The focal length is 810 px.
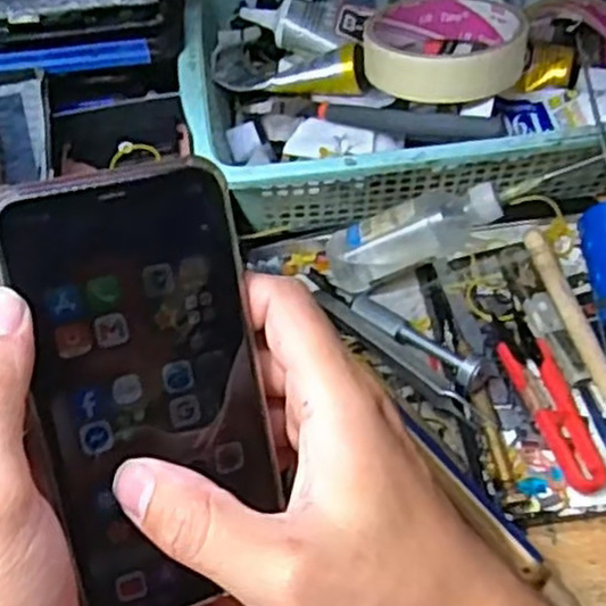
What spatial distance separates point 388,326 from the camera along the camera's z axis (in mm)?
415

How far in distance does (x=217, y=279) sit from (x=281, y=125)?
21.9 cm

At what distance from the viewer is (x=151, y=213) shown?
259mm

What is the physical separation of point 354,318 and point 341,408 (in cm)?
17.3

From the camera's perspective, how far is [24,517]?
0.218m

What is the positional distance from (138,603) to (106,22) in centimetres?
31.0

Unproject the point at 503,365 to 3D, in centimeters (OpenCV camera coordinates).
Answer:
(10.0, 3.1, 40.3)

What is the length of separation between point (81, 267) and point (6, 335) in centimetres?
3.3

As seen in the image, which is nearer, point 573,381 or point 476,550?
point 476,550

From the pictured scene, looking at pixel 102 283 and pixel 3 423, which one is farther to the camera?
pixel 102 283

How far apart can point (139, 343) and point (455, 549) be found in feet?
0.390

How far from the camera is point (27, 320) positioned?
23.9 cm

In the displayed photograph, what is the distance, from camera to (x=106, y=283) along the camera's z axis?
256 mm

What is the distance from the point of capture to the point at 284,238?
46.0 cm

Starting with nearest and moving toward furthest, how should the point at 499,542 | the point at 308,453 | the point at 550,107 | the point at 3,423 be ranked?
the point at 3,423 → the point at 308,453 → the point at 499,542 → the point at 550,107

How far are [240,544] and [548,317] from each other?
9.52 inches

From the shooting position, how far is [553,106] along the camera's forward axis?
0.444m

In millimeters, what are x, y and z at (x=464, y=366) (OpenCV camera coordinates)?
(77, 30, 385)

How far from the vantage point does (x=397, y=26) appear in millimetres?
465

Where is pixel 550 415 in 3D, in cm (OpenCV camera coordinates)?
(11.7, 5.3, 38.1)

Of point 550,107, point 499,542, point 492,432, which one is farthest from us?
point 550,107

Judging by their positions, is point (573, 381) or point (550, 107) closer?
point (573, 381)

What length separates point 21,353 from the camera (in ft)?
0.758
